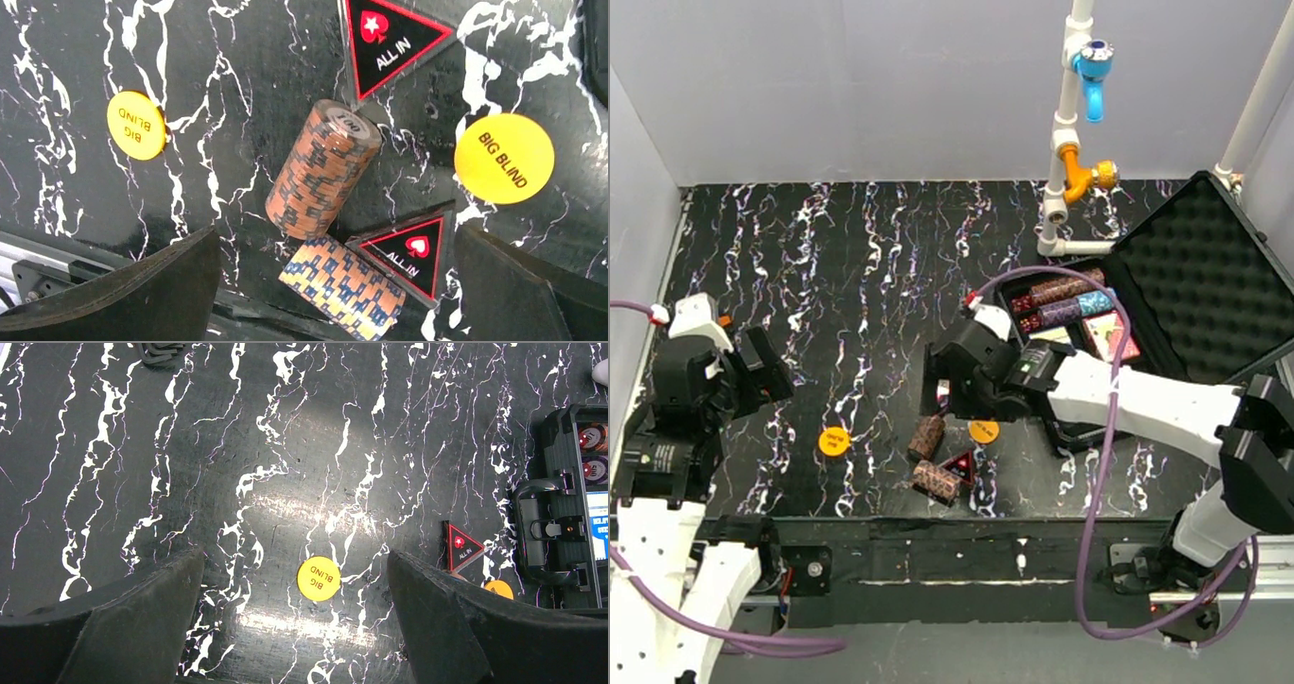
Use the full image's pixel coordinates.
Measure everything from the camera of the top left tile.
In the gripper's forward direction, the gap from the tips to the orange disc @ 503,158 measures 0.06 m.
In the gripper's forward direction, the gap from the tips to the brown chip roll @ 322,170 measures 0.06 m.
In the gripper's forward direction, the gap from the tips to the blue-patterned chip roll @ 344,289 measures 0.02 m.
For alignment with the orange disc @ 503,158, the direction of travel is right.
